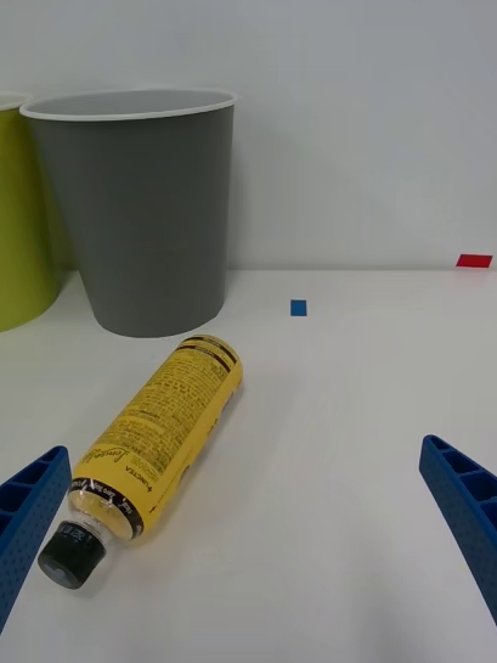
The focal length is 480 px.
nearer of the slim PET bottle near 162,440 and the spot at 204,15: slim PET bottle near 162,440
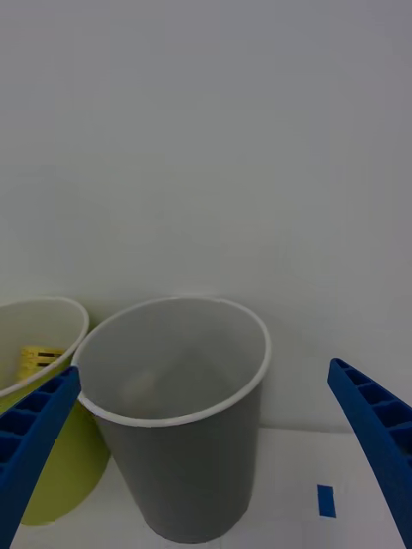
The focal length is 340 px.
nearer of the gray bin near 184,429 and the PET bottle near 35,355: gray bin
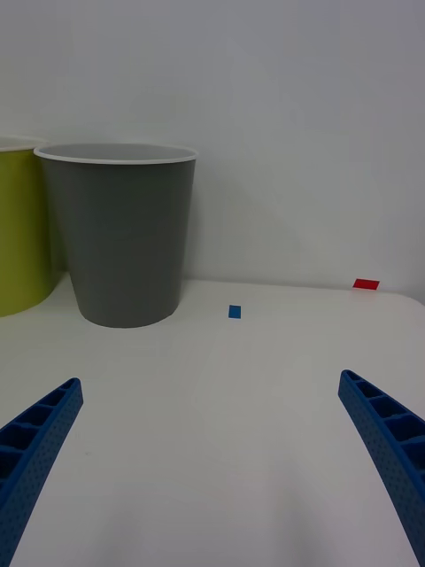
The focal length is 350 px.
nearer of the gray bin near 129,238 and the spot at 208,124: gray bin near 129,238
